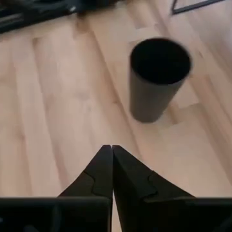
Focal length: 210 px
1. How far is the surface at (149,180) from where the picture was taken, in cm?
Estimated at 6.9 centimeters.
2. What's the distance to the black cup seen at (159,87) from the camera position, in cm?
Approximately 25.2 centimeters.
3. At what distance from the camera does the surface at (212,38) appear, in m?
That's 0.455 meters.
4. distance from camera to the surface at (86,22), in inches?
Looks like 18.8 inches.
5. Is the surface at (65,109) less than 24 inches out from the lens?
Yep.
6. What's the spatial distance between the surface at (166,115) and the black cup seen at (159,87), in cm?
About 13.6 centimeters.
